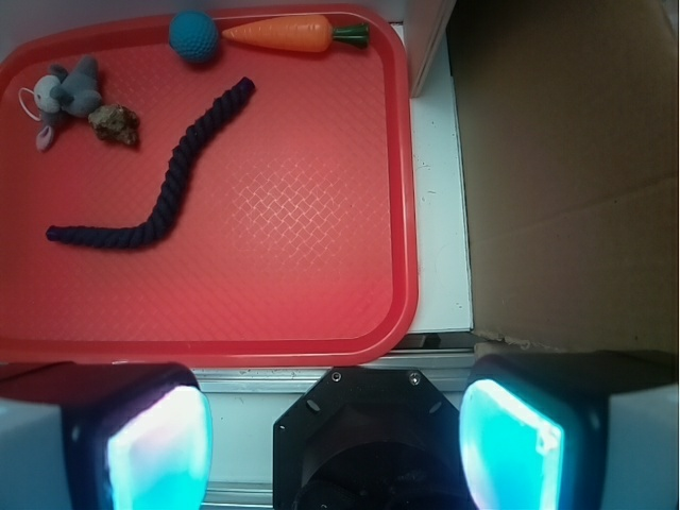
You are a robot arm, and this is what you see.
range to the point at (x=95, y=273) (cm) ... 28.8
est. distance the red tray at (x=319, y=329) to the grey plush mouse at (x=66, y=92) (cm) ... 29.3
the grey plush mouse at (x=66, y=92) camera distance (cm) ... 27.8
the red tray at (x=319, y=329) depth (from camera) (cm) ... 28.1
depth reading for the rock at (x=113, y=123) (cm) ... 27.6
